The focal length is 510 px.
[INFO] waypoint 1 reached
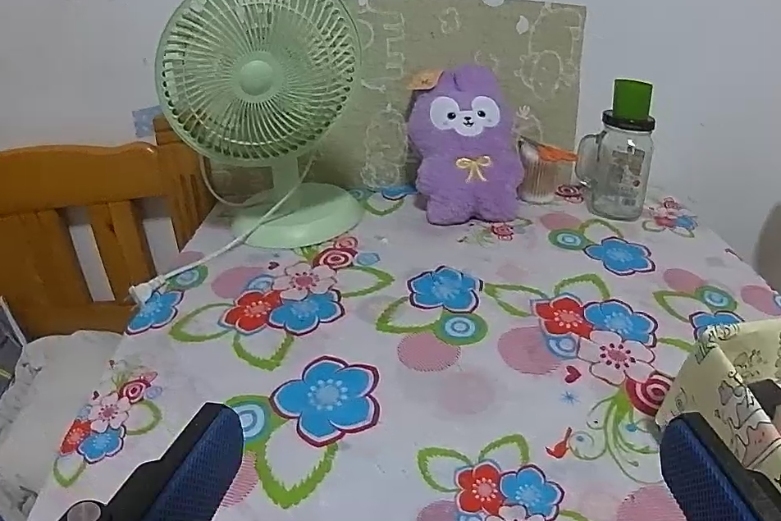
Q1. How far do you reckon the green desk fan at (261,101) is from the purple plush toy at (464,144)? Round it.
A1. 10 inches

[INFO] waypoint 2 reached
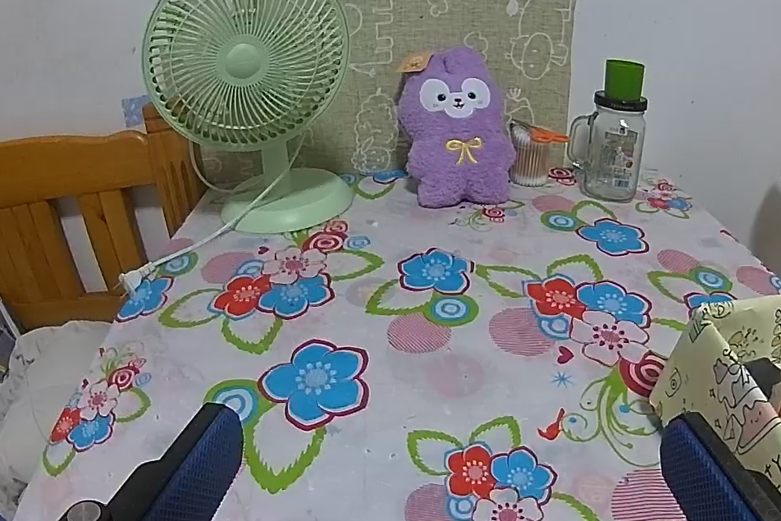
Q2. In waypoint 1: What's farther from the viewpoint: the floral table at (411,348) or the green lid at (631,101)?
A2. the green lid

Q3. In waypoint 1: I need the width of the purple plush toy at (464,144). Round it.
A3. 5 inches

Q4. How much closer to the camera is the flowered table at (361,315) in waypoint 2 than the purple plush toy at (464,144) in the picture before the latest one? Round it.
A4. 7 inches

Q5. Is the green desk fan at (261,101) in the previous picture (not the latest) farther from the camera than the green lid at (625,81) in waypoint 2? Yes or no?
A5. no

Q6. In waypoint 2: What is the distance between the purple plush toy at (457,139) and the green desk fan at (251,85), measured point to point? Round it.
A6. 10 inches

